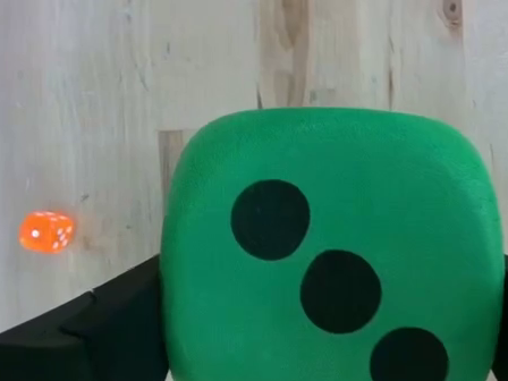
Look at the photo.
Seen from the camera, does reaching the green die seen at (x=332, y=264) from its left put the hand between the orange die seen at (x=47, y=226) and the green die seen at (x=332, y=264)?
Yes
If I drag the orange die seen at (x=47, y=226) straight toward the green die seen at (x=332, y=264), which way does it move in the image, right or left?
Right
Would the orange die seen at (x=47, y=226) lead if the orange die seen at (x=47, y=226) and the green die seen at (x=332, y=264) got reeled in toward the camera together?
No
